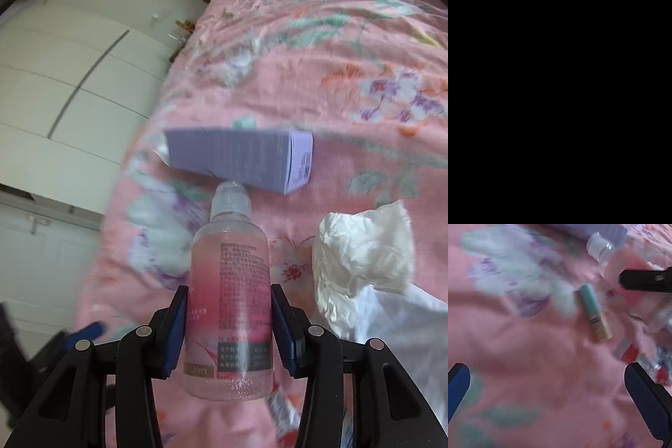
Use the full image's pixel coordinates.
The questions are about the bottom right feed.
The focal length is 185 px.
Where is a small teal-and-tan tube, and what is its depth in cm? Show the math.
Position in the image: (594, 316)
Edge pixels: (583, 285), (605, 340)
Size in pixels = √((605 − 583)² + (340 − 285)²) = 59 px
True size ≈ 7.3 cm
Depth = focal length × true size ÷ size in pixels = 185 × 7.3 ÷ 59 = 22.9 cm
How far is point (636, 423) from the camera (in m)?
0.135
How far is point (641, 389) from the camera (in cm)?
8.1
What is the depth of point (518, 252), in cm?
19.7
